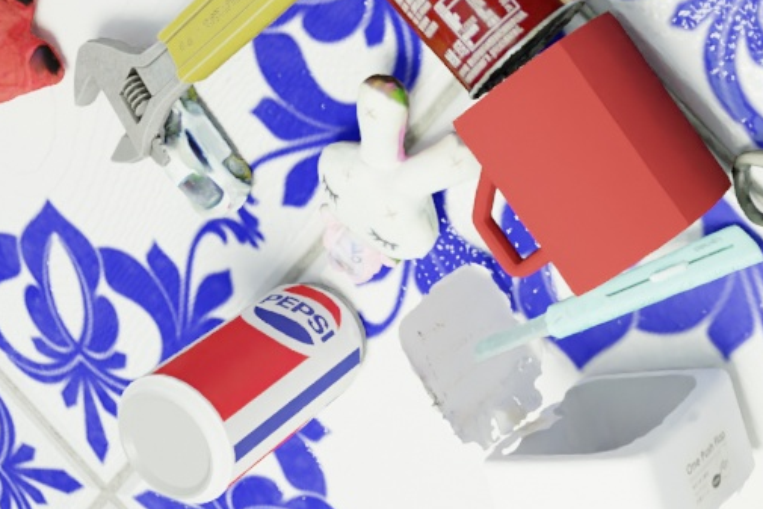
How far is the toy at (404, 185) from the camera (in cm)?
70.9
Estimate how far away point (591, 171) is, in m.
0.590
